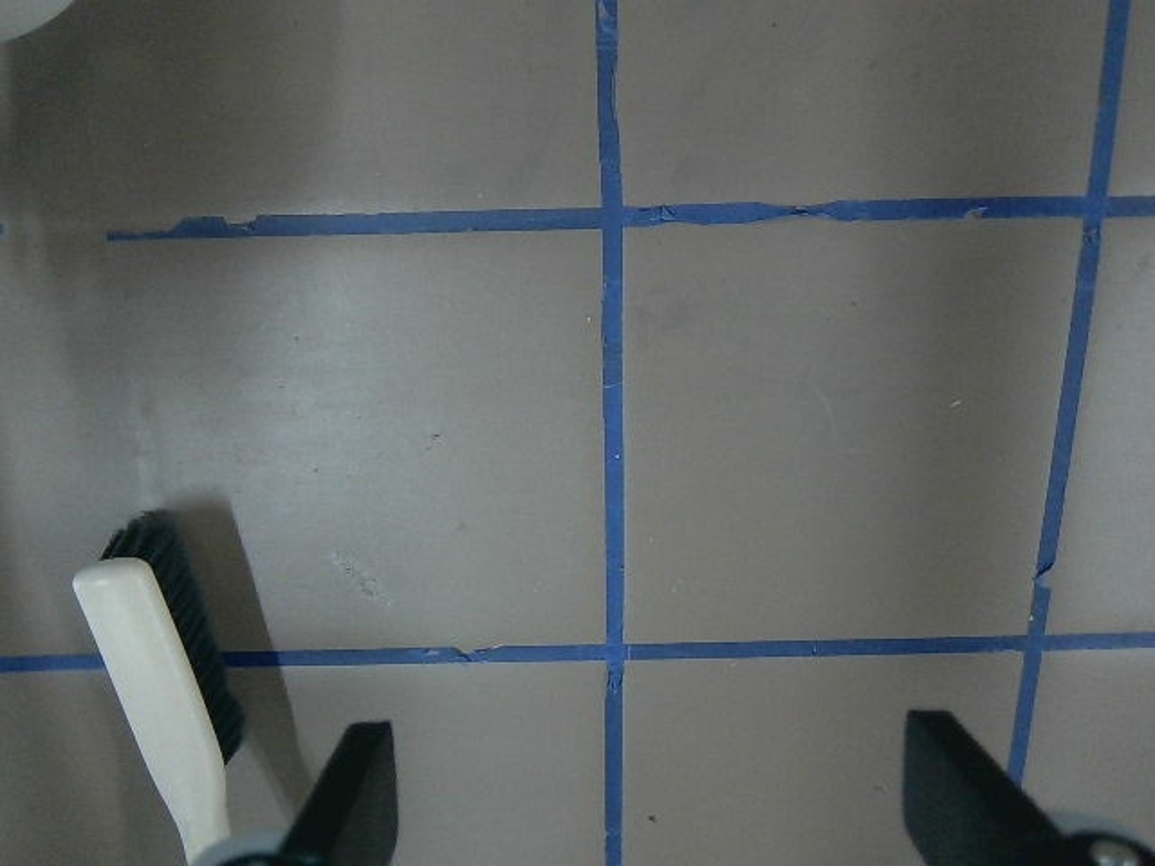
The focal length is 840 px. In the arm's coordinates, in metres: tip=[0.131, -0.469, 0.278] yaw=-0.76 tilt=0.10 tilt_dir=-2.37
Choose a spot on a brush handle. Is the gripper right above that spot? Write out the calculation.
Brush handle: pixel (127, 612)
Where the gripper would land: (606, 429)
Offset right in the picture ≈ -0.235 m
Offset up in the picture ≈ -0.075 m
Picture right, in the arm's axes = (cos(yaw), sin(yaw)) = (cos(-0.76), sin(-0.76)) = (0.725, -0.689)
Picture up, in the arm's axes = (-sin(yaw), cos(yaw)) = (0.689, 0.725)
Move = offset right × picture right + offset up × picture up = -0.235 × (0.725, -0.689) + (-0.075) × (0.689, 0.725) = (-0.222, 0.108) m
Target = tip + move = (0.131, -0.469) + (-0.222, 0.108) = (-0.091, -0.361) m
Distance to move = √((-0.222)² + 0.108²) = 0.247 m
Lined up (within 0.02 m)? 0.247 ≥ 0.02, so no
